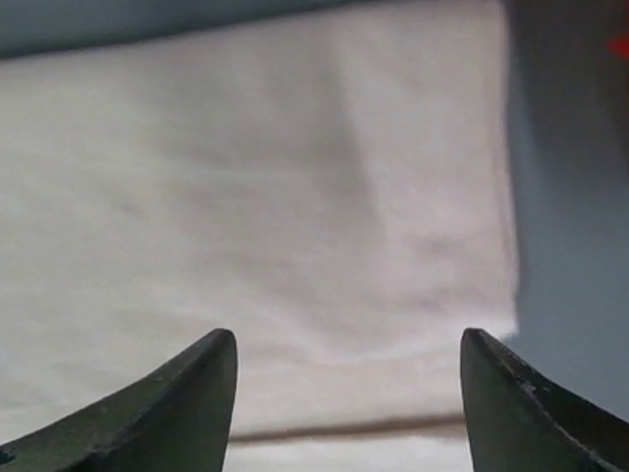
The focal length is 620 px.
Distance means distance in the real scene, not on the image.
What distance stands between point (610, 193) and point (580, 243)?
0.020 m

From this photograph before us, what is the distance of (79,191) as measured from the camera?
18.9cm

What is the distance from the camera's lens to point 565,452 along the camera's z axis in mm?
75

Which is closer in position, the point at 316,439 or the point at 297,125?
the point at 297,125

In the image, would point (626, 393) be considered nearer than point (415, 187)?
No

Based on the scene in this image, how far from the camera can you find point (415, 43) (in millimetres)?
176

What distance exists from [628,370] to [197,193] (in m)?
0.172

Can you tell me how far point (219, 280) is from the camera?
20.2 centimetres

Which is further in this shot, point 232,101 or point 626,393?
point 626,393

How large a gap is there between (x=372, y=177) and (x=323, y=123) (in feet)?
0.073

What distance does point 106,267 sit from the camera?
0.653 feet

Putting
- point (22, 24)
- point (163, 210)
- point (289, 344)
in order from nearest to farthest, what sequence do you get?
point (22, 24) < point (163, 210) < point (289, 344)

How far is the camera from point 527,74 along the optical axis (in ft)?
0.597

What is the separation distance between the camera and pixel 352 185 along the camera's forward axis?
19.2 cm

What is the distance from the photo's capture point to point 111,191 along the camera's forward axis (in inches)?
7.44

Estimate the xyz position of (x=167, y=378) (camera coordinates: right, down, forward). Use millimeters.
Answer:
(-25, 25, 109)

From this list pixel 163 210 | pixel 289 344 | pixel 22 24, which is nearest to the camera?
pixel 22 24

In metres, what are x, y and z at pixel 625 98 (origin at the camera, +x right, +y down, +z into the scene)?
(0.097, -0.043, 0.186)

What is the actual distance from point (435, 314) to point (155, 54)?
0.120 meters

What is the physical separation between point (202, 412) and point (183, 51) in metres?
0.103

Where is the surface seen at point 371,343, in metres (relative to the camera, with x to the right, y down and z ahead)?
(0.020, 0.037, 0.214)

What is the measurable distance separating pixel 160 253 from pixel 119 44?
0.204 ft

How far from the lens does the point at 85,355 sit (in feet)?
0.693
